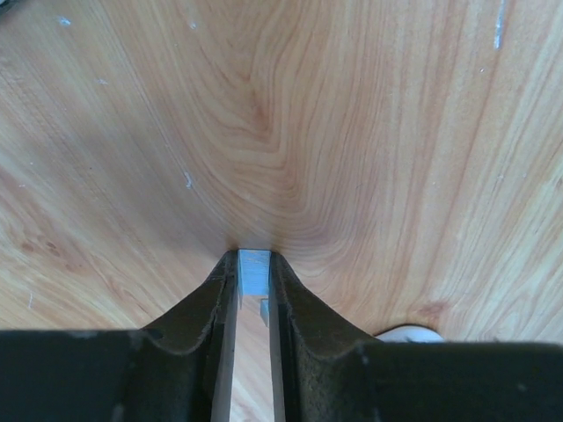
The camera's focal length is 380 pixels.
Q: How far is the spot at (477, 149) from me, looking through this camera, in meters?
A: ~0.105 m
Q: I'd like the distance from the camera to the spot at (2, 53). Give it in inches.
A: ~3.4 in
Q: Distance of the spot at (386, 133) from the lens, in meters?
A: ~0.102 m
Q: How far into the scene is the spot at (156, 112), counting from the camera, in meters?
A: ~0.098 m
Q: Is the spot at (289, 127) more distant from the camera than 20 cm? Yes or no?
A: no
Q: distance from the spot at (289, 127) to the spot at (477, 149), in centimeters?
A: ~5.1 cm
